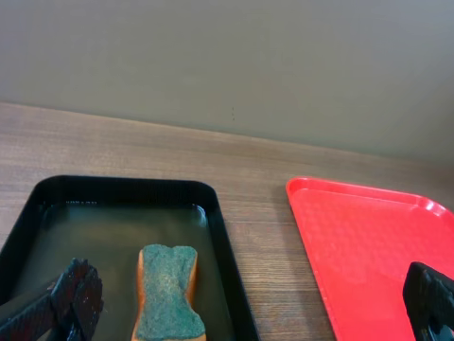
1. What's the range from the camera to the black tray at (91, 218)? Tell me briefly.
About 32.7 centimetres from the camera.
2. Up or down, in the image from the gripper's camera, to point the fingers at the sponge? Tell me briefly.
Nudge it down.
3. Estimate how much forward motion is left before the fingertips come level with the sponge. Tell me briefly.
8.3 centimetres forward.
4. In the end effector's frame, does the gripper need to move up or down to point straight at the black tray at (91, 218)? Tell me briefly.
Shift down.
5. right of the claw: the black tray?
No
